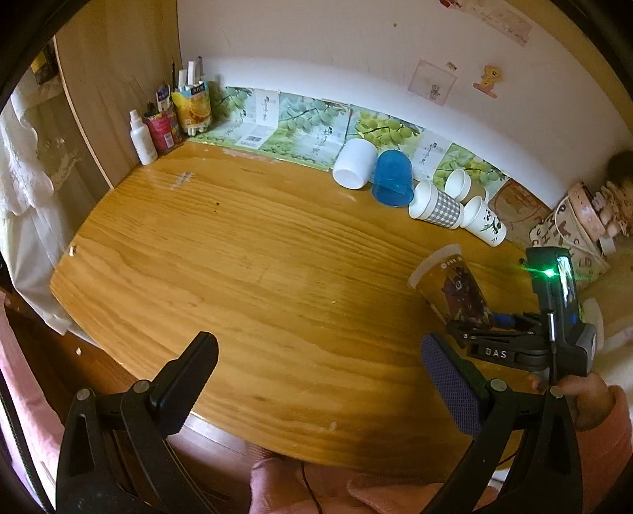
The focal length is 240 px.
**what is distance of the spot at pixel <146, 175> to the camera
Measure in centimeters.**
Close to 39.0 centimeters.

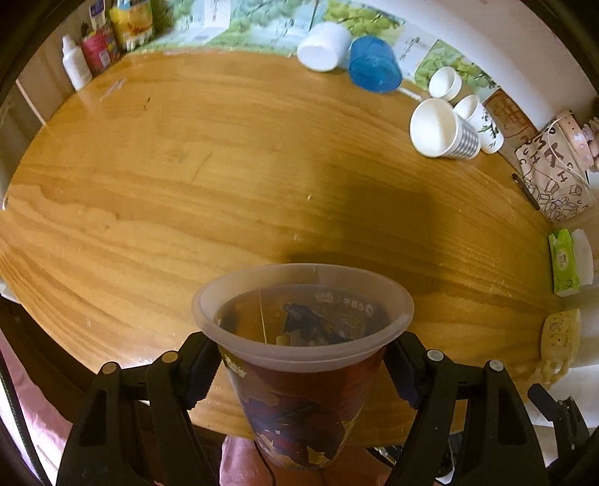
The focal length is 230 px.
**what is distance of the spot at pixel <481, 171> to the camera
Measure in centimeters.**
Close to 25.9 centimeters.

